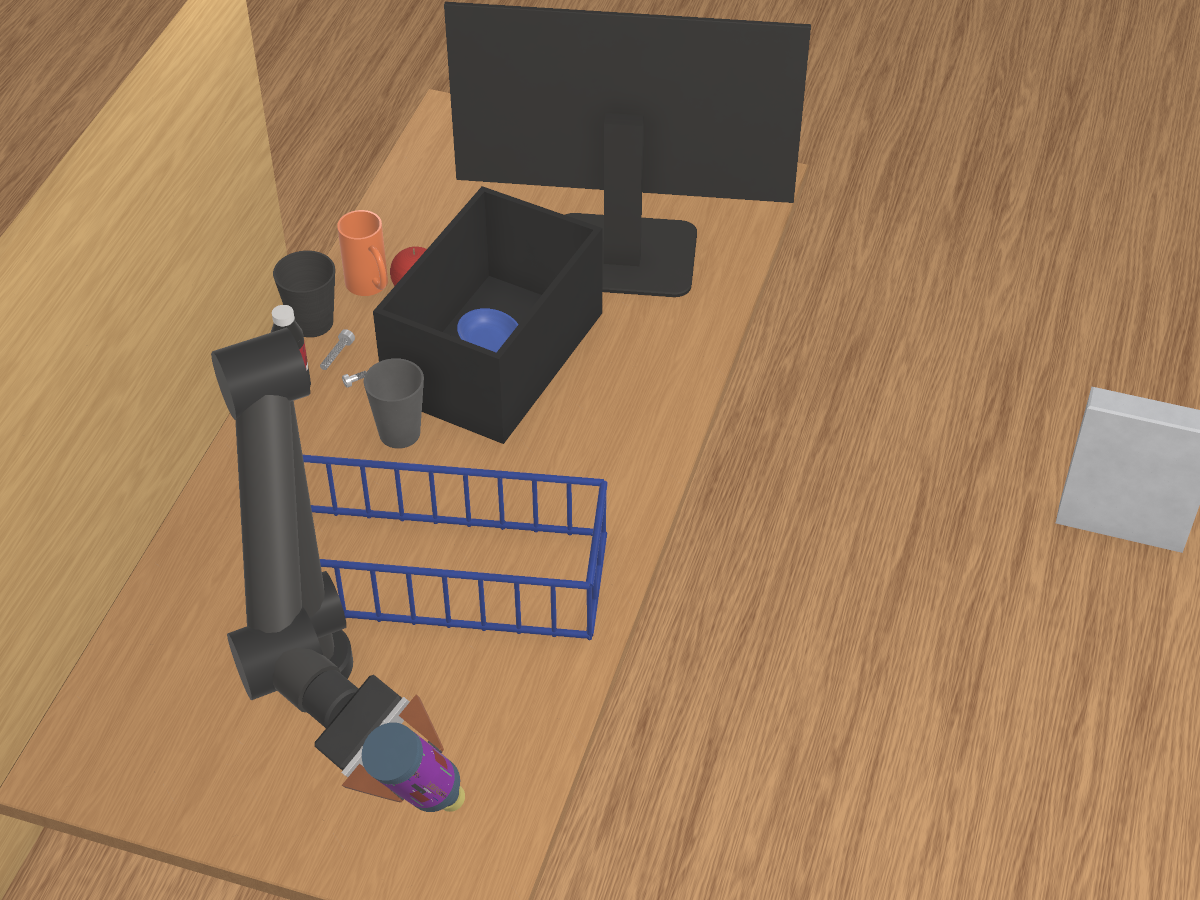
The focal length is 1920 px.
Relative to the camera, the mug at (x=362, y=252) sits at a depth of 9.3ft.
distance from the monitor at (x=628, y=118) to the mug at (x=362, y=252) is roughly 1.5ft
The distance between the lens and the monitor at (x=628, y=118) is 9.0ft.
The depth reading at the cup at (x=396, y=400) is 8.6ft.
